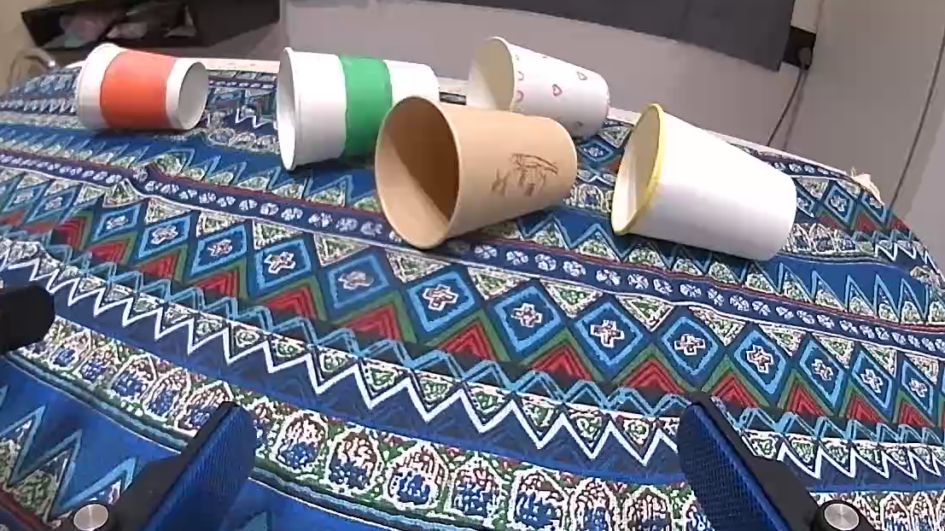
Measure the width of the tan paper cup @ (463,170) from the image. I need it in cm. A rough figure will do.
~6cm
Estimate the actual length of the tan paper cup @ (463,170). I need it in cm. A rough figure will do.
~10cm
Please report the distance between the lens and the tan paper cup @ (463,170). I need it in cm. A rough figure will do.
~21cm
